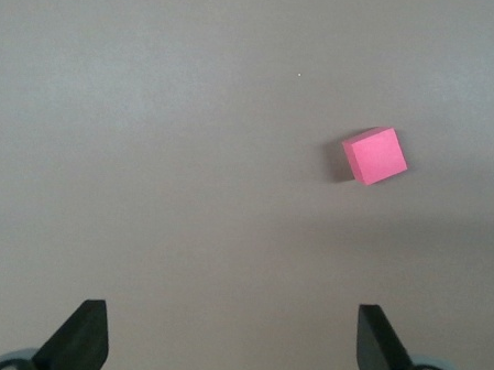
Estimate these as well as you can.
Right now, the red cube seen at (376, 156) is 0.432 m from the gripper tips.
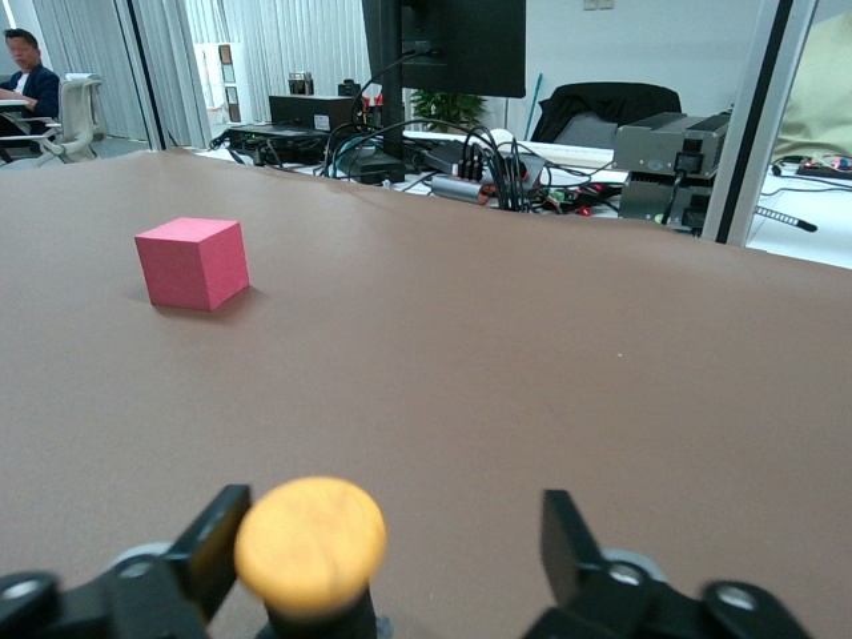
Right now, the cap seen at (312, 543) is 0.049 m from the gripper tips.
